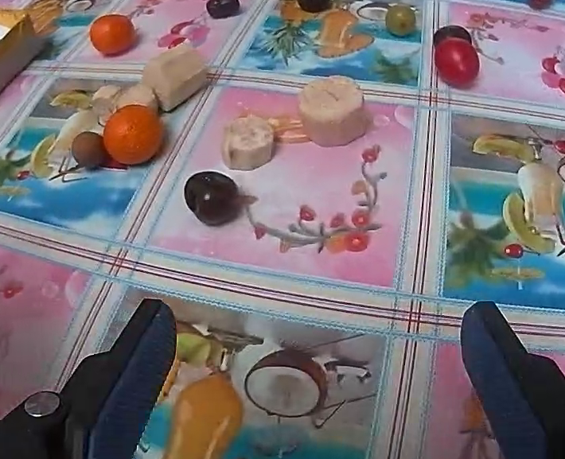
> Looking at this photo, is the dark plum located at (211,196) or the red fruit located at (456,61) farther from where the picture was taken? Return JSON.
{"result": "red fruit"}
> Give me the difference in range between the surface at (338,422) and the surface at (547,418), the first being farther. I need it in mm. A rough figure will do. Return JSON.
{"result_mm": 110}
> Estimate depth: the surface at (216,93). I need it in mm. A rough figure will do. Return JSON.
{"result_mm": 305}
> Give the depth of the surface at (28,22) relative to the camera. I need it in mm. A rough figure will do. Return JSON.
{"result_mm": 335}
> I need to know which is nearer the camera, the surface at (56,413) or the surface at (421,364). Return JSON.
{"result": "surface at (56,413)"}
